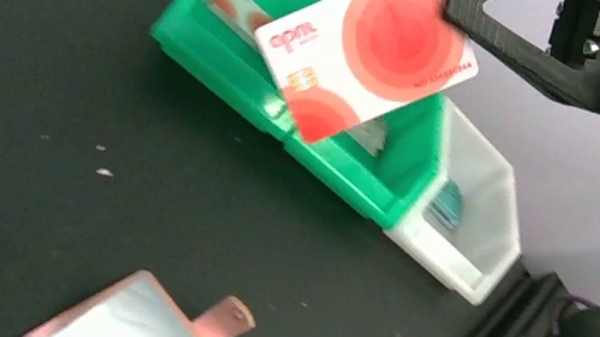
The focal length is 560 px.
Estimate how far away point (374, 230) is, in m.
0.508
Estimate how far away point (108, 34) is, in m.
0.387
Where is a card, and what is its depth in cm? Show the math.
Pixel: (369, 50)
Edges: (280, 88), (442, 19)
Size in the image = √((442 - 280)² + (88 - 19)²) = 176 px
Real size ≈ 7.5 cm
Depth = focal length · real size / size in the image = 560 · 7.5 / 176 = 23.9 cm
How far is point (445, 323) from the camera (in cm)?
52.2
